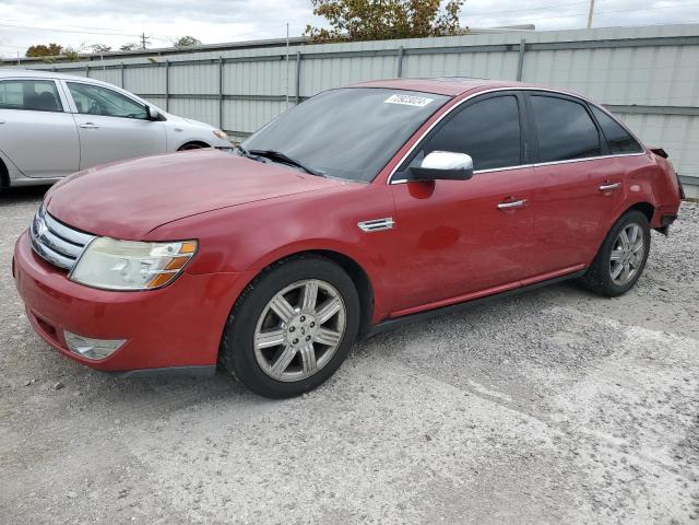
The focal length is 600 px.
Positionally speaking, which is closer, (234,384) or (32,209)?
(234,384)

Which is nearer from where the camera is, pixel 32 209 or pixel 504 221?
pixel 504 221

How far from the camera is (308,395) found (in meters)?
3.06

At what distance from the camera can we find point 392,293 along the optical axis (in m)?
3.25

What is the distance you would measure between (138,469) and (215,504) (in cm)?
41

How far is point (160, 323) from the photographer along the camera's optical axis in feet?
8.33

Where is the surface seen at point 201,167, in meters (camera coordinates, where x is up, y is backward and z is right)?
(0.53, -3.35, -0.83)

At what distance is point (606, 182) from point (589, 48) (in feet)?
18.9

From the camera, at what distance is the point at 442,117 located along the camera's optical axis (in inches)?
135

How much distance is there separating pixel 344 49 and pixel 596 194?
371 inches

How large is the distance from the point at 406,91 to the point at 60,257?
2225mm

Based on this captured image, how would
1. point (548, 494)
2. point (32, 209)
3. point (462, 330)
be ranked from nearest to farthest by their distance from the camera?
point (548, 494)
point (462, 330)
point (32, 209)

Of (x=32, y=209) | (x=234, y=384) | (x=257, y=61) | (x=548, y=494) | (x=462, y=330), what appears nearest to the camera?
(x=548, y=494)

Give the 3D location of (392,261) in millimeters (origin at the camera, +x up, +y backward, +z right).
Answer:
(3, -3180, 230)

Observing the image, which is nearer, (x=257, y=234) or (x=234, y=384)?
(x=257, y=234)

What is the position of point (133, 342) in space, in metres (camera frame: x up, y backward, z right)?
(-0.34, -2.54, -0.92)

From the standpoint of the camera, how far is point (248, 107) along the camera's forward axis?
15.0 m

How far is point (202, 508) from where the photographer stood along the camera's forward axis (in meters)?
2.24

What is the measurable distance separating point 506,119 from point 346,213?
4.84 ft

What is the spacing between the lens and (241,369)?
278 centimetres

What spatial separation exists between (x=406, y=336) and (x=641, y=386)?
1.38m

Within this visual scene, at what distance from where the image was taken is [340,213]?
2953 mm

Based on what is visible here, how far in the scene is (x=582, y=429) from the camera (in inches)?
113
